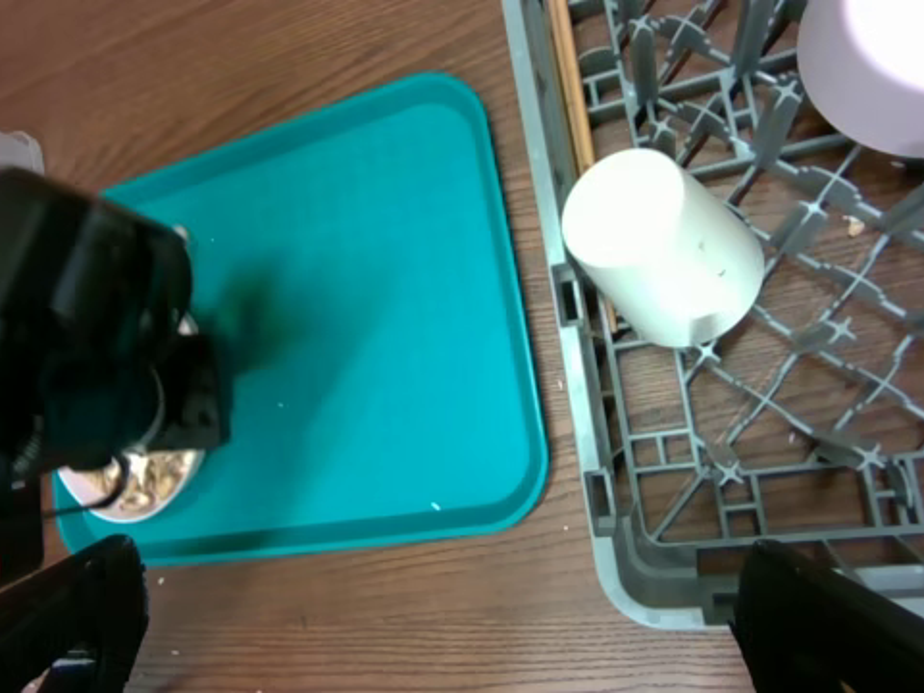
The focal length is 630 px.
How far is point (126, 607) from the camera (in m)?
0.090
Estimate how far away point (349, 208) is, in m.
0.445
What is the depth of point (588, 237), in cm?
27.6
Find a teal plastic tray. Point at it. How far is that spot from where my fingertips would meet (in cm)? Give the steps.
Where the fingertips would meet: pixel (437, 573), depth ≈ 9.5 cm
Teal plastic tray: pixel (357, 299), depth ≈ 43.7 cm
Ahead = object depth - fingertip depth = 43.7 - 9.5 = 34.2 cm
Right of the fingertips ≈ -5.7 cm
Down from the fingertips ≈ -6.6 cm
Distance = √(ahead² + right² + down²) = √(34.2² + (-5.7)² + (-6.6)²) = 35.3 cm
